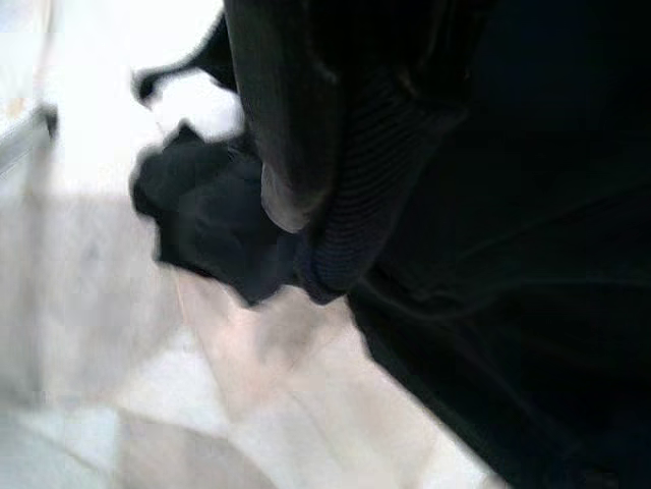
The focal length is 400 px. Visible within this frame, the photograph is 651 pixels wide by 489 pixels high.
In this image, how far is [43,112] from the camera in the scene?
0.574 m

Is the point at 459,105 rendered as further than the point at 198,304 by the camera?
No

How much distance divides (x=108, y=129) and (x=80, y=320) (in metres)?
0.297

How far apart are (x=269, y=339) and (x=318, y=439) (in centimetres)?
18.8

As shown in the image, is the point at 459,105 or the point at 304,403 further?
the point at 304,403

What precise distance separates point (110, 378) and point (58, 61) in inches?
19.12

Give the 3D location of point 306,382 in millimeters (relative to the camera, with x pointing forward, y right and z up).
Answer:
(657, -31, -215)

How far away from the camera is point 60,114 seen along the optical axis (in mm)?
597

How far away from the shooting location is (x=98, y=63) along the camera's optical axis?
595 millimetres

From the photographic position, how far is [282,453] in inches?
26.17

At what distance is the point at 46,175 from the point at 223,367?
39.5 centimetres

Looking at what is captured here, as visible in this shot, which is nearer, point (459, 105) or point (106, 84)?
point (459, 105)

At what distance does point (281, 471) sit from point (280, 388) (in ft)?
0.468

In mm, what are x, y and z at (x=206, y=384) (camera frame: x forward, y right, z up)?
(647, -190, -216)

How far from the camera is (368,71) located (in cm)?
6.5

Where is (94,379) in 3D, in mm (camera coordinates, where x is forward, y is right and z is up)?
(640, -368, -206)

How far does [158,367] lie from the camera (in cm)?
64.1

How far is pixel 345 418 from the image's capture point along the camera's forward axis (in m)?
0.665

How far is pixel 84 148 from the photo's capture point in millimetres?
604

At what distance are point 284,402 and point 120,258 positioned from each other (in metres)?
0.345

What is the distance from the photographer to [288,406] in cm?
65.8
